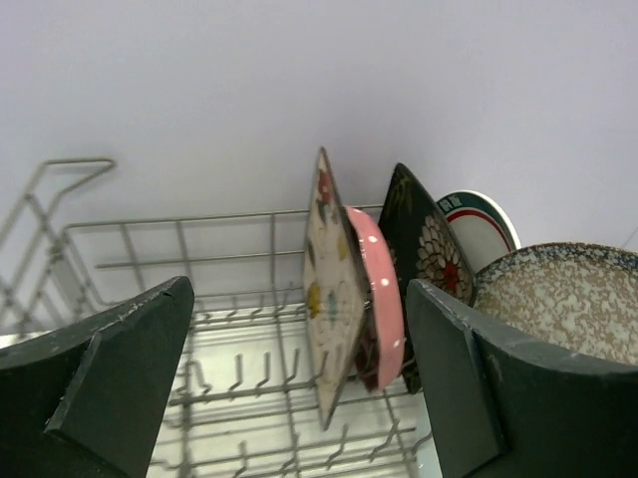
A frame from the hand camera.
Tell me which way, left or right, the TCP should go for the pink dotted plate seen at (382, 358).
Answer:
right
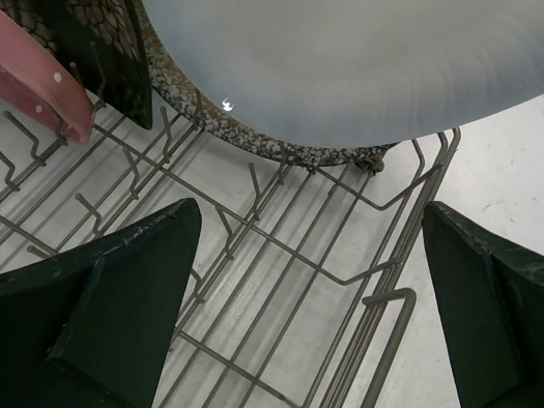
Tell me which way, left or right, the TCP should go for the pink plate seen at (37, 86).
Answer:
left
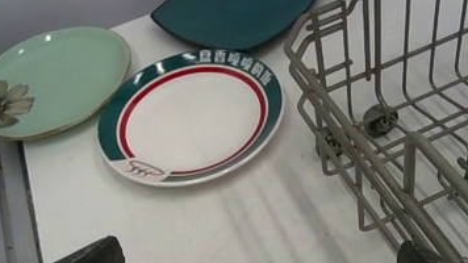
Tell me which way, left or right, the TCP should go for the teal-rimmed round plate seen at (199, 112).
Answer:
left
